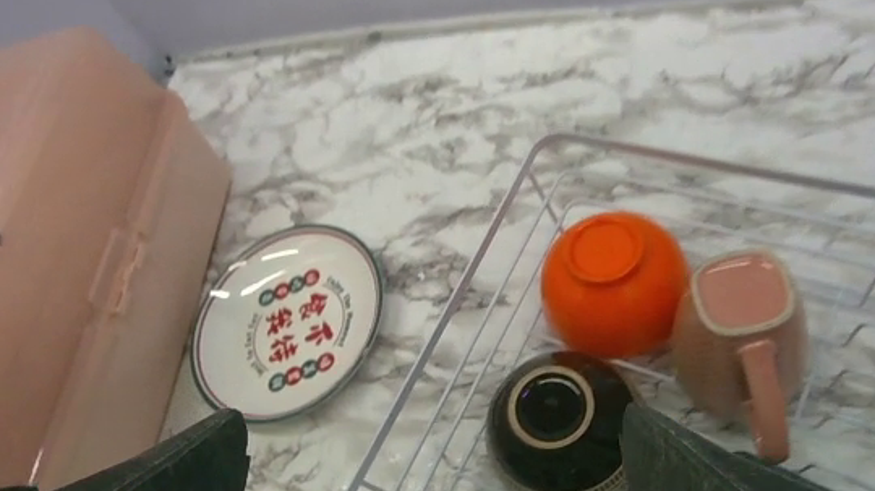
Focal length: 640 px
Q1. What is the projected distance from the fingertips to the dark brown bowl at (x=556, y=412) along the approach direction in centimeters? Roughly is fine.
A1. about 13 cm

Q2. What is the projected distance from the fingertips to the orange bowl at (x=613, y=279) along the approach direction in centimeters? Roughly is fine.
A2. about 21 cm

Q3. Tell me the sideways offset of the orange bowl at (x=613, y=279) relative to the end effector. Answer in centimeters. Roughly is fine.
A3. right 11 cm

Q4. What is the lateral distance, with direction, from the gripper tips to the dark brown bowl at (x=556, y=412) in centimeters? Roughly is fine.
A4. right 7 cm

